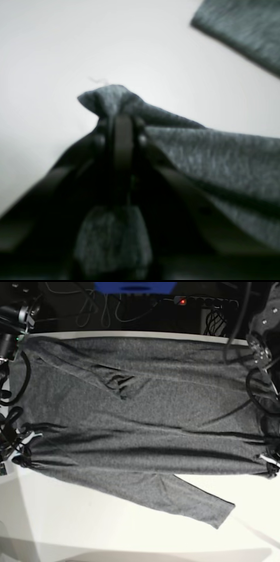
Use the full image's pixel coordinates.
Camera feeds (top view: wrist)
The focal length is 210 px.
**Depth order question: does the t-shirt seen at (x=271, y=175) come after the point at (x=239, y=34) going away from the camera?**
Nope.

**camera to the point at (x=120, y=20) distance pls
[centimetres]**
I'd say 22.0cm.

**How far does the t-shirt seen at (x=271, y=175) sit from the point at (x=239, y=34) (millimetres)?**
I get 149mm.

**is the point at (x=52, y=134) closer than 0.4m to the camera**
Yep.

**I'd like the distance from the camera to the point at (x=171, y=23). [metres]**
Around 0.228m.

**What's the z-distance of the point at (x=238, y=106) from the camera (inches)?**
8.2in or so.

